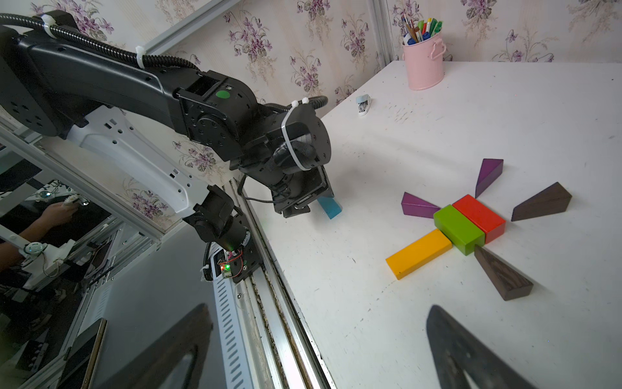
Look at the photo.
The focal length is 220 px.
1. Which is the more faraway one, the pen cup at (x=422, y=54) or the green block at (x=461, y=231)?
The pen cup
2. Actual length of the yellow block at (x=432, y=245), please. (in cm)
9.1 cm
